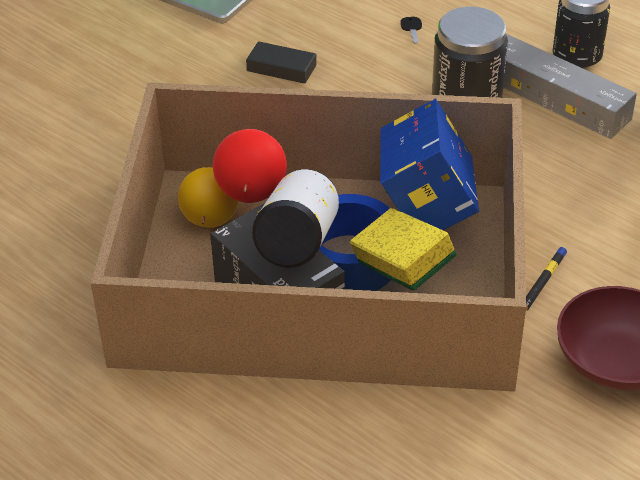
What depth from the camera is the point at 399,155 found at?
1405 millimetres

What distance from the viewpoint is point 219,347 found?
1.34m

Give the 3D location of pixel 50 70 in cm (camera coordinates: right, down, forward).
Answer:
(-33.2, -20.9, 171.7)

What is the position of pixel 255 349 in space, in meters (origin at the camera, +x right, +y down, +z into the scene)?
(-0.062, 0.105, 1.335)

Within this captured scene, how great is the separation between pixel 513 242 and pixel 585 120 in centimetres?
34.1

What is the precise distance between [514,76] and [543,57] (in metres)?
0.04

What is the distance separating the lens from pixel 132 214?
1413mm

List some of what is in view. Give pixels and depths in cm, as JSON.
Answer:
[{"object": "key", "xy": [411, 26], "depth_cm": 176.6}, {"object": "box", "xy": [428, 167], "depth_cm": 136.7}]

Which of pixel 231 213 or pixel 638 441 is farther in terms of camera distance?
pixel 231 213

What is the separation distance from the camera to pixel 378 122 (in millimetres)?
1501

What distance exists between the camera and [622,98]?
1597 mm

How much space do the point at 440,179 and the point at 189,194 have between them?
273 mm

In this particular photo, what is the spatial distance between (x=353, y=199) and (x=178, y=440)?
1.070 feet

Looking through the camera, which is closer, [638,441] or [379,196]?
[638,441]

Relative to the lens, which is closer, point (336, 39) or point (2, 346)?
point (2, 346)

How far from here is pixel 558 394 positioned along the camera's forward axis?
1342 millimetres

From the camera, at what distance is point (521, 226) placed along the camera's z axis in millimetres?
1335

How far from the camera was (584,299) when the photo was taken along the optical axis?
1.39 m
